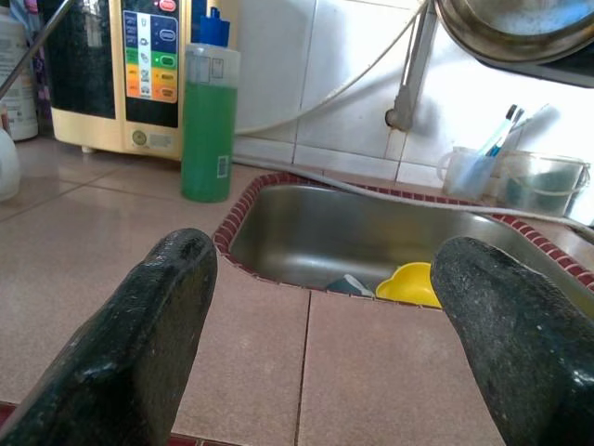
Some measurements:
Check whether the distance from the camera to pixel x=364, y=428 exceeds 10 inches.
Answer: no
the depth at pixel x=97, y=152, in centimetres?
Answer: around 57.1 centimetres
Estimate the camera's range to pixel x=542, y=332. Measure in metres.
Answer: around 0.063 metres
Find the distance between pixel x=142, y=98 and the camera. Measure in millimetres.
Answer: around 489 millimetres
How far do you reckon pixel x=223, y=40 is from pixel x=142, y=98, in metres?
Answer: around 0.155 metres
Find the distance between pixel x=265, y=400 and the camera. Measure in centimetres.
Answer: around 20.1 centimetres
